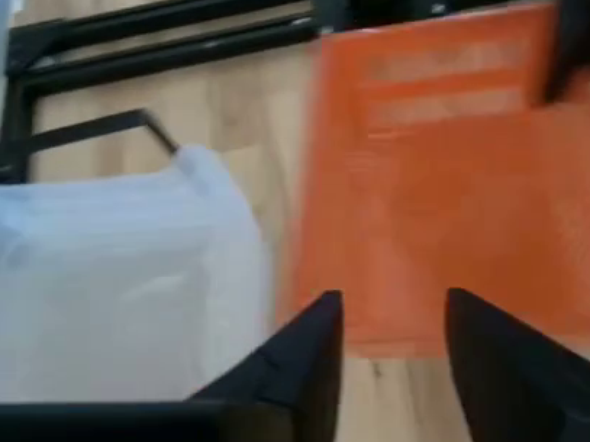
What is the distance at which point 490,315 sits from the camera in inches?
3.35

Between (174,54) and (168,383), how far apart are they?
32.3cm

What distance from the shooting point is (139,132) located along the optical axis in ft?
1.57

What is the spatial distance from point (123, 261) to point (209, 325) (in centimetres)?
9.0

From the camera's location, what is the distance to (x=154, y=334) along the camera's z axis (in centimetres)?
35.5

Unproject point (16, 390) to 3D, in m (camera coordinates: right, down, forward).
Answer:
(-0.199, 0.123, 0.359)

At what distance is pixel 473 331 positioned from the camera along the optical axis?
8.2cm

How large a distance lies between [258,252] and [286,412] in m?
0.25

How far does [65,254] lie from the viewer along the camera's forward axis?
0.38m

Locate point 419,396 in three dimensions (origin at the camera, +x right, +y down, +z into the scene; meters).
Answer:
(0.092, 0.130, 0.337)

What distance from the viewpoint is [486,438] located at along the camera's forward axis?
0.08 meters

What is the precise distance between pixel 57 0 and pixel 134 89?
6.78 inches

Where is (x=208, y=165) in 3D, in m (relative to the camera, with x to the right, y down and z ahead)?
(-0.046, -0.030, 0.263)

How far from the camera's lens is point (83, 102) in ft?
1.67

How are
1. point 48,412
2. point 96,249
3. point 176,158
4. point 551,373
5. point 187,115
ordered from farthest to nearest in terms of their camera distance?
point 187,115
point 96,249
point 176,158
point 551,373
point 48,412

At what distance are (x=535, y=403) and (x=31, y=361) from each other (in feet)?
1.28

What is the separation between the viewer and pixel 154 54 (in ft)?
1.62

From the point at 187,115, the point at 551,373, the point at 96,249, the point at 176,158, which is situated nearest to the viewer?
the point at 551,373

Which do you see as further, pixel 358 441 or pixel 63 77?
pixel 63 77

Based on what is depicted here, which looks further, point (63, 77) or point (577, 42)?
point (63, 77)

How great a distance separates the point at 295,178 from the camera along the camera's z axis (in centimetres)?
42.8

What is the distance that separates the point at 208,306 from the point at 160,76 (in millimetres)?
268

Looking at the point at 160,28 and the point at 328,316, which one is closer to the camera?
the point at 328,316
